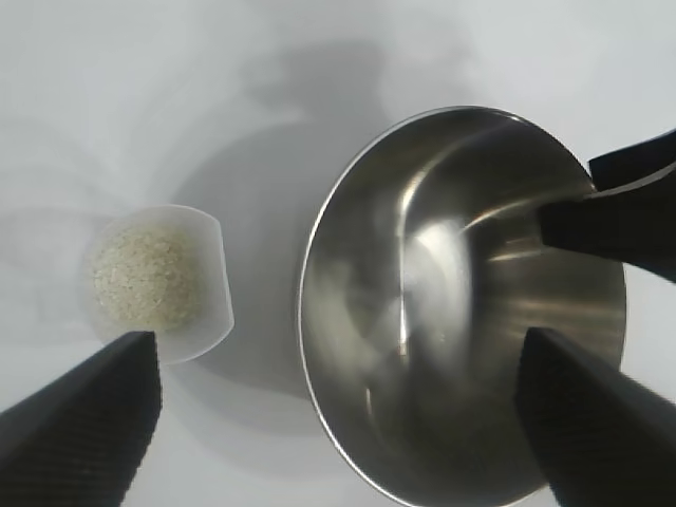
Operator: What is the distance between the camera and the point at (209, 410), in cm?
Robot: 32.2
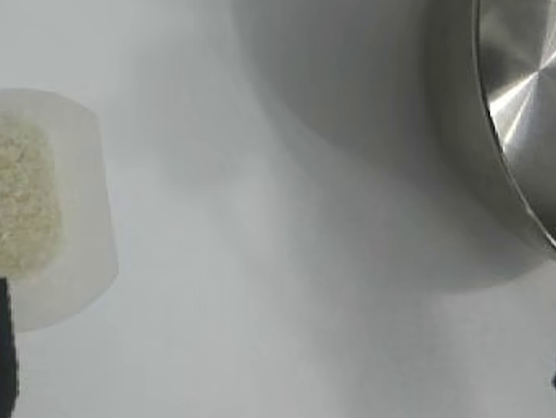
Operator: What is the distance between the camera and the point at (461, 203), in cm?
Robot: 39.8
